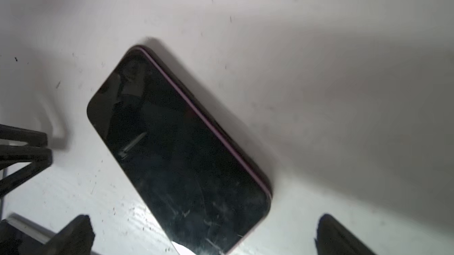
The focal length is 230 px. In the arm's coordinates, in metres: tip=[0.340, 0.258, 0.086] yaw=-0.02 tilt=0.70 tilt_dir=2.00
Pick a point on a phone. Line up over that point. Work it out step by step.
Phone: at (201, 188)
Going straight down, the gripper lands at: (232, 191)
Gap right in the image ≈ -0.021 m
Gap up in the image ≈ 0.001 m
Image right, in the arm's axes = (cos(yaw), sin(yaw)) = (cos(-0.02), sin(-0.02)) = (1.000, -0.020)
Image up, in the arm's axes = (-sin(yaw), cos(yaw)) = (0.020, 1.000)
Move = gap right * image right + gap up * image up = -0.021 * (1.000, -0.020) + 0.001 * (0.020, 1.000) = (-0.021, 0.001) m
Target = tip + move = (0.340, 0.258) + (-0.021, 0.001) = (0.319, 0.259) m
Distance to move = sqrt((-0.021)^2 + 0.001^2) = 0.021 m
Lined up to begin with (within 0.02 m)? 0.021 >= 0.02, so no
